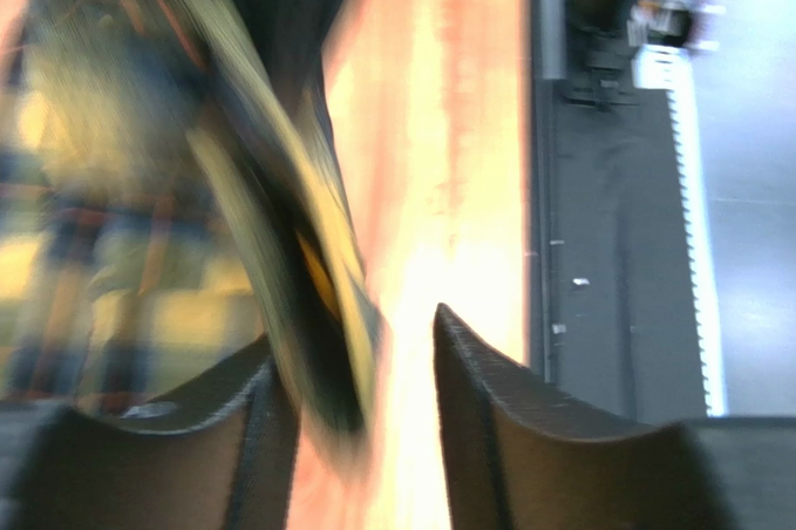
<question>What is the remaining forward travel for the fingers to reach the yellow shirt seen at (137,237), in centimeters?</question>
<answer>16.8 cm</answer>
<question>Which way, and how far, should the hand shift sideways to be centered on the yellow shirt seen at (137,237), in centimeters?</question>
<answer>17.8 cm left</answer>
